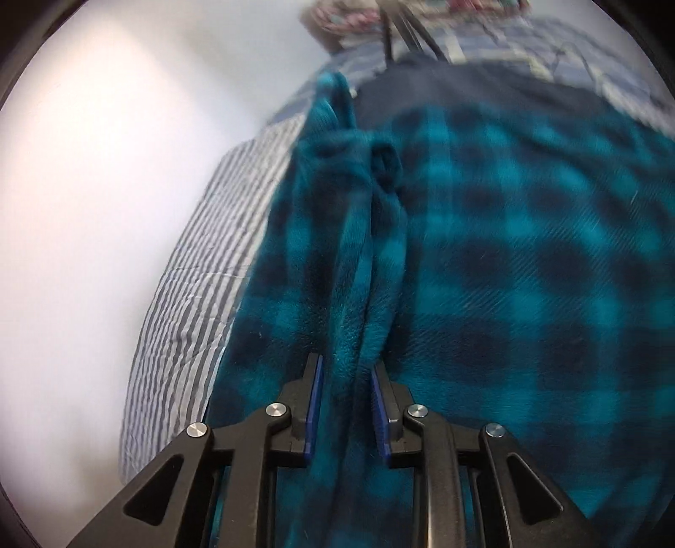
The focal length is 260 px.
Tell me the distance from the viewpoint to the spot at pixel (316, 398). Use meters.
0.090 m

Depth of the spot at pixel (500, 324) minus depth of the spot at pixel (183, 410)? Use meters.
-0.089 m

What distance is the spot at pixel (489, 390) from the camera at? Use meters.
0.108 m

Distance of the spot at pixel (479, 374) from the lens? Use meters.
0.113 m

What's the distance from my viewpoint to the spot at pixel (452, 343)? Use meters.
0.123 m

